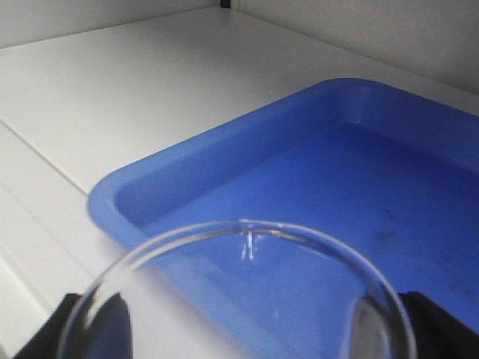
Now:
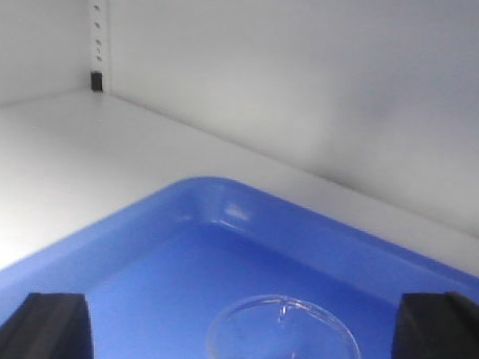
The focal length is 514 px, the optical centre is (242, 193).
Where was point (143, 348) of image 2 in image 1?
[302, 219]
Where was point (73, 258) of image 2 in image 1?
[239, 139]
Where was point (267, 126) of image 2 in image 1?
[400, 36]
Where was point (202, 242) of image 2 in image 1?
[345, 139]
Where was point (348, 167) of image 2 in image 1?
out of view
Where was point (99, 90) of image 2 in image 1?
[227, 6]
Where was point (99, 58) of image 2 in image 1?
out of view
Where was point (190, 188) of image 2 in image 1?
[335, 87]
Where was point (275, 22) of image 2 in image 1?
out of view
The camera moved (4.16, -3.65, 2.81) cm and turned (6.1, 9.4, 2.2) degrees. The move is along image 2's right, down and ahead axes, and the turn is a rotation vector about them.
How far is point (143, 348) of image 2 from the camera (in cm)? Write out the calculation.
Match in image 1: (302, 219)
Lens distortion: small
Corrected for the turn = (302, 219) rotated by (-6.1, -9.4, -2.2) degrees = (220, 273)
Parallax in x = 220 - 143 = 77 px
Pixels from centre = 220 - 242 = -22 px
Depth = (focal length · move right - pixels from centre · move ahead) / parallax = (514 · 4.16 - (-22) · 2.81) / 77 = (2138.24 - (-61.82)) / 77 = 2200.06 / 77 = 28.6 cm
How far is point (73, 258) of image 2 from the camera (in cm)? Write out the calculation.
Match in image 1: (239, 139)
Lens distortion: small
Corrected for the turn = (239, 139) rotated by (-6.1, -9.4, -2.2) degrees = (153, 195)
Parallax in x = 153 - 73 = 80 px
Pixels from centre = 153 - 242 = -89 px
Depth = (focal length · move right - pixels from centre · move ahead) / parallax = (514 · 4.16 - (-89) · 2.81) / 80 = (2138.24 - (-250.09)) / 80 = 2388.33 / 80 = 29.9 cm
